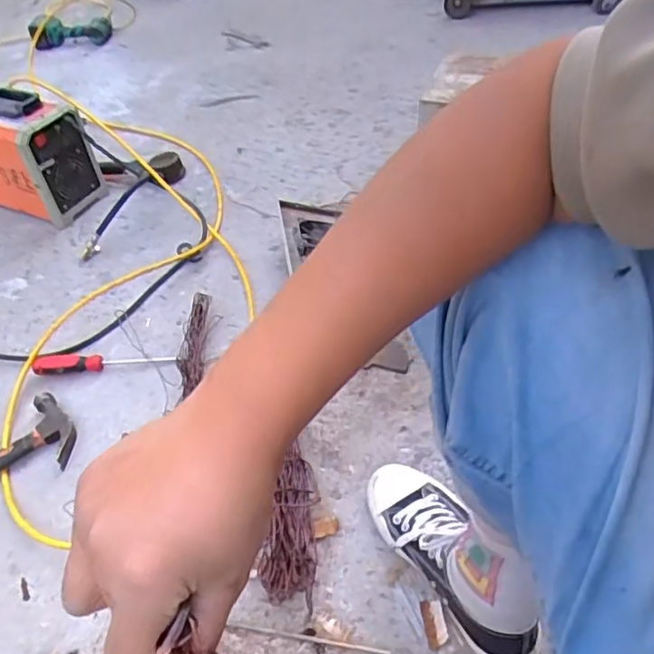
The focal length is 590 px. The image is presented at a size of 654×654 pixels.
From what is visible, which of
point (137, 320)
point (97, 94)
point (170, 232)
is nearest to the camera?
point (137, 320)

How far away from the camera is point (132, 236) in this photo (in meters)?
1.13

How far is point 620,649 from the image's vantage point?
322 millimetres

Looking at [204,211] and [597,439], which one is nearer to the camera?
[597,439]

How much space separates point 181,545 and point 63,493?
2.068 feet

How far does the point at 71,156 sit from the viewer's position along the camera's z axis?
1.11 metres

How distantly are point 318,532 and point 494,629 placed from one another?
0.23 metres

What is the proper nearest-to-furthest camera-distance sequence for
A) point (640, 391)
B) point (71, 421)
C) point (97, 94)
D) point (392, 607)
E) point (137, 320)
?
point (640, 391)
point (392, 607)
point (71, 421)
point (137, 320)
point (97, 94)

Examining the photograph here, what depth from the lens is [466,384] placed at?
14.52 inches

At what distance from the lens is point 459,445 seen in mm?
376

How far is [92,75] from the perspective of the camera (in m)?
1.51

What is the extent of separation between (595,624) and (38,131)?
1.08m

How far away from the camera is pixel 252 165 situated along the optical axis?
4.171ft

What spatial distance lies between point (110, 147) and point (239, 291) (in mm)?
435

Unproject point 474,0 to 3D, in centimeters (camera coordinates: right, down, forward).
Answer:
(39.3, -86.9, 160.3)

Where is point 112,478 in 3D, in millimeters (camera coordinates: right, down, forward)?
(-93, 66, 252)

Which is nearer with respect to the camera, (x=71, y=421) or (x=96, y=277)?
(x=71, y=421)

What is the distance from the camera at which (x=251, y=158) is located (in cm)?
129.0

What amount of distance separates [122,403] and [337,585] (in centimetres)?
41.2

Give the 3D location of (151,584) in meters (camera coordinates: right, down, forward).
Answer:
(-0.068, 0.100, 0.224)

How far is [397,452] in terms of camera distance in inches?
31.21

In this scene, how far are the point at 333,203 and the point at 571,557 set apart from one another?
3.029 ft

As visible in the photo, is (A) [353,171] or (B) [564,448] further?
(A) [353,171]
